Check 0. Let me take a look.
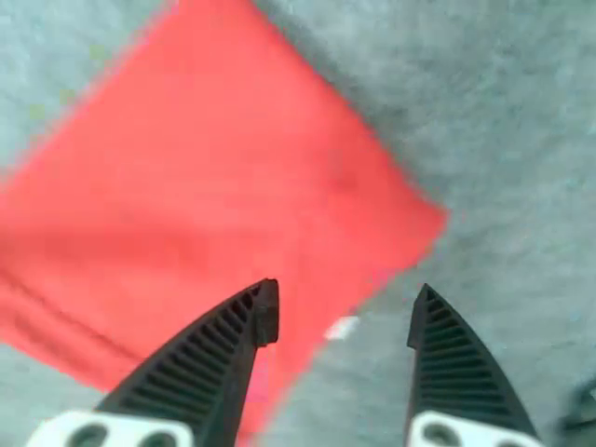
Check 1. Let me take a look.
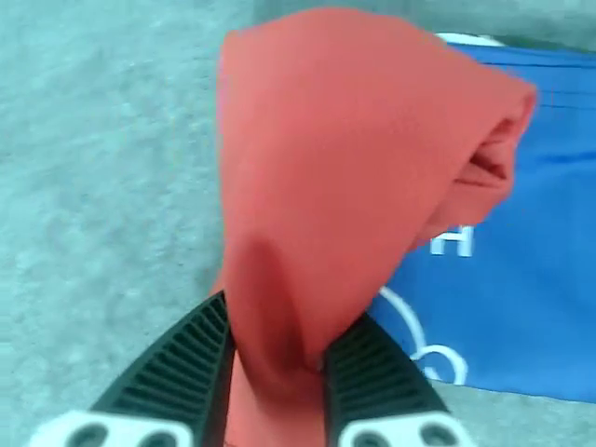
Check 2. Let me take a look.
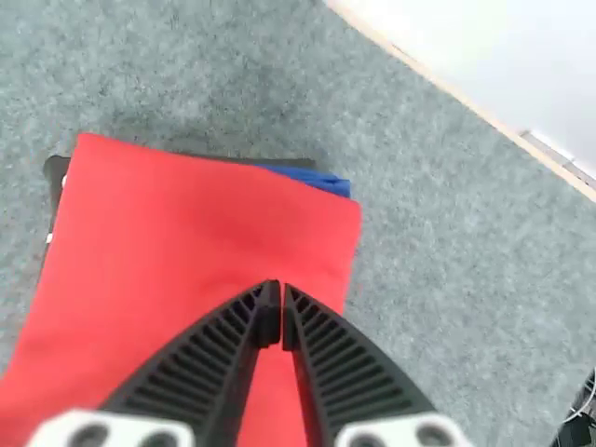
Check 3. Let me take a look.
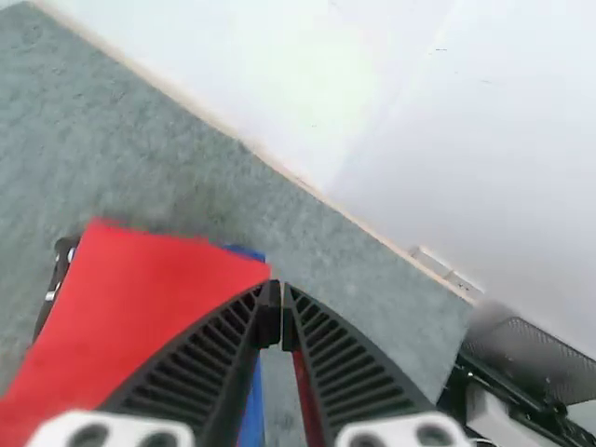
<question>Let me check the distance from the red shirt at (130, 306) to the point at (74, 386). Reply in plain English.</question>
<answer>Best guess: 6.1 cm.</answer>
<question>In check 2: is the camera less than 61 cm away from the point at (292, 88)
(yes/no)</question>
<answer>Yes.</answer>
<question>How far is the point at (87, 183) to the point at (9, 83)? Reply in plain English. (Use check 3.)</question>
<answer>Somewhere around 14.5 cm.</answer>
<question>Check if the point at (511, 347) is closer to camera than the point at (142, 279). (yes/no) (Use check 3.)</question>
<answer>No.</answer>
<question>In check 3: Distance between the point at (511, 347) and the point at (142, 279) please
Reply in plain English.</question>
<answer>Close to 93.6 cm.</answer>
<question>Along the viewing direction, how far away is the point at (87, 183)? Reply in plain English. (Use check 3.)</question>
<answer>38.7 cm from the camera.</answer>
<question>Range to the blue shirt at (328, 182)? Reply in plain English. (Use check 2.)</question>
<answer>Somewhere near 23.2 cm.</answer>
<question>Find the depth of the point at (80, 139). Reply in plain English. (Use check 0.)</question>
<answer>19.6 cm or so.</answer>
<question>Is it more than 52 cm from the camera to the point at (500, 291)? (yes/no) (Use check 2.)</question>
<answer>No.</answer>
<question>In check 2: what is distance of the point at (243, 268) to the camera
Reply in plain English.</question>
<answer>Close to 20.1 cm.</answer>
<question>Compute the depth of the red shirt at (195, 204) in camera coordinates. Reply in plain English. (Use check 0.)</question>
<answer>Depth: 20.2 cm.</answer>
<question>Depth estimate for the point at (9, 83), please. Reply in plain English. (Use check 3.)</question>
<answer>Maybe 41.9 cm.</answer>
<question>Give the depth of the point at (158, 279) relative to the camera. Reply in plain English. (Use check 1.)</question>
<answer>The camera is 25.0 cm from the point at (158, 279).</answer>
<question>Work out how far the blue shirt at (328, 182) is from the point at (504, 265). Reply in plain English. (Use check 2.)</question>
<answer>Roughly 12.2 cm in a straight line.</answer>
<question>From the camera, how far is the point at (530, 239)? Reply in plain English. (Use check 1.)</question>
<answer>Close to 19.8 cm.</answer>
